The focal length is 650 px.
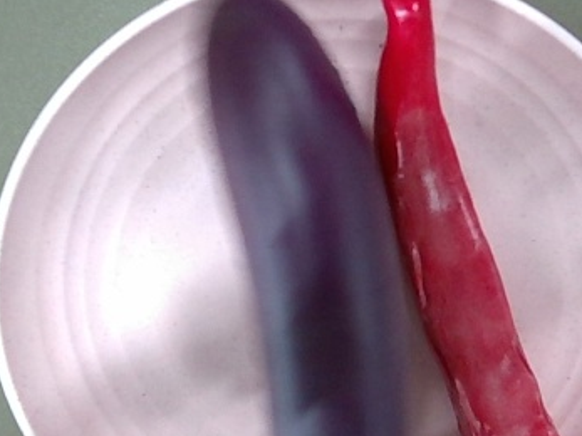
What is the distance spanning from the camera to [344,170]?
158 millimetres

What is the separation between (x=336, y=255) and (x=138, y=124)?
73mm

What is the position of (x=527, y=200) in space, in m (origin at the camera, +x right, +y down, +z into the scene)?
(0.073, -0.005, 0.196)

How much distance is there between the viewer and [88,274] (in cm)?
19.8

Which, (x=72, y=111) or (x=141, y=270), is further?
(x=141, y=270)

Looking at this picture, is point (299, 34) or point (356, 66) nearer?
point (299, 34)

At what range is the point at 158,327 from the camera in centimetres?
20.7

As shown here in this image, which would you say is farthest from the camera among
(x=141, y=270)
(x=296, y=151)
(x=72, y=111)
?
(x=141, y=270)

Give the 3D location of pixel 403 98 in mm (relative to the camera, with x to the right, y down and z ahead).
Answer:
(30, -32, 171)

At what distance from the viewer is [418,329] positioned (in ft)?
0.654

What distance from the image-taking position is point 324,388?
16.9 cm

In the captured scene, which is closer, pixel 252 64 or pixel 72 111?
pixel 252 64

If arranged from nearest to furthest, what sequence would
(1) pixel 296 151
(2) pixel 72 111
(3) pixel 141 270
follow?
(1) pixel 296 151
(2) pixel 72 111
(3) pixel 141 270

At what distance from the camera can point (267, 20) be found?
16.3 cm

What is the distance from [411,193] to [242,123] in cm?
5.0

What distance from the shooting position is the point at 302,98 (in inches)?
6.20

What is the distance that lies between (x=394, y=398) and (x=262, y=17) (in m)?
0.106

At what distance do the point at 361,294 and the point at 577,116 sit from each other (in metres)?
0.083

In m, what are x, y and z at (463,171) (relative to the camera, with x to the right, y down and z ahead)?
(0.052, -0.014, 0.194)

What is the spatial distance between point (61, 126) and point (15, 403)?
0.079 meters

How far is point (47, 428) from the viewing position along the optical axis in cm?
19.3

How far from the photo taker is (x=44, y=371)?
19.4cm

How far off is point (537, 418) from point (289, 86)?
123mm
